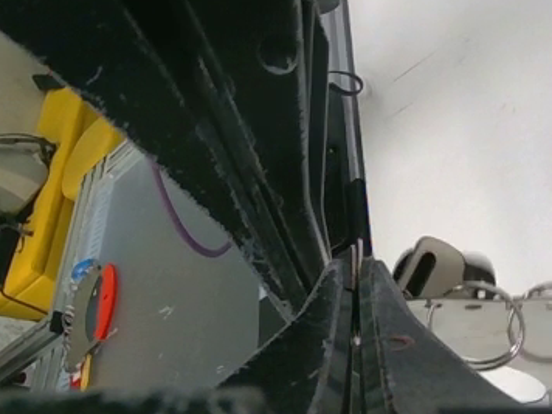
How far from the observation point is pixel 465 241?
45.9 centimetres

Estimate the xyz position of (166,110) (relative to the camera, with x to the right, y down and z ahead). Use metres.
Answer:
(-0.020, -0.018, 0.130)

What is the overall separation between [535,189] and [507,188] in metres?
0.023

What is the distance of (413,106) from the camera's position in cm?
56.9

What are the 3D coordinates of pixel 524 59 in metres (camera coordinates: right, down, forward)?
(0.191, -0.113, 0.491)

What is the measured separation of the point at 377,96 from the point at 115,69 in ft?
1.691

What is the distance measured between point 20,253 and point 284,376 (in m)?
2.703

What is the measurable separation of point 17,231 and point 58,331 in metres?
1.891

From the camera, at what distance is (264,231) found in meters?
0.153

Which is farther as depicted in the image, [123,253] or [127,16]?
[123,253]

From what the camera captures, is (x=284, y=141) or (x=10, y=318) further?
(x=10, y=318)

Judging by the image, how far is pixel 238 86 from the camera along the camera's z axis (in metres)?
0.129

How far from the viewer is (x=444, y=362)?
86 millimetres

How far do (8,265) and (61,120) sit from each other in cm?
71.1

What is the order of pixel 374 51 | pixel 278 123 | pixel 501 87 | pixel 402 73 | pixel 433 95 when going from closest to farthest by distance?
pixel 278 123
pixel 501 87
pixel 433 95
pixel 402 73
pixel 374 51

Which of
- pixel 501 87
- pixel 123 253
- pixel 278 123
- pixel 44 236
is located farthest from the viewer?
pixel 44 236

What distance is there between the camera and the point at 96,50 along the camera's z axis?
0.380 ft

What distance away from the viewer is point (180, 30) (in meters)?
0.119

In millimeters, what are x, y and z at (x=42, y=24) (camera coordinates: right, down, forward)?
(-36, -29, 109)

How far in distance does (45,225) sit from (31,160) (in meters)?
0.403

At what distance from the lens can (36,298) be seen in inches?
99.19

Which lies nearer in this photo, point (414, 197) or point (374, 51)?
point (414, 197)

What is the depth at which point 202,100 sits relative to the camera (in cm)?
13.1
